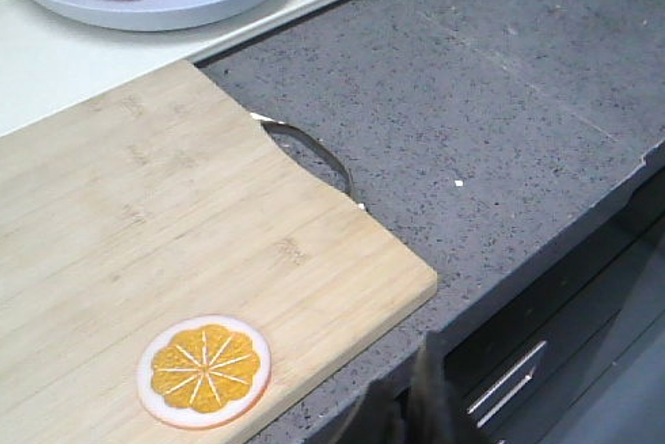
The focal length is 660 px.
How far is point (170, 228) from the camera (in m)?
0.363
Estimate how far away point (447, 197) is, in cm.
39.8
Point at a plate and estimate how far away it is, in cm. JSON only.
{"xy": [166, 7], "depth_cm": 49.3}
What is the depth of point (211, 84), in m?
0.435
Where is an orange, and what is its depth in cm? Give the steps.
Position in the image: (205, 370)
Edges: (139, 371), (269, 371)
Span in pixels = 269 - 139 = 130 px
Real span ≈ 5.9 cm
Distance = focal length · real span / span in pixels = 660 · 5.9 / 130 = 30.0 cm
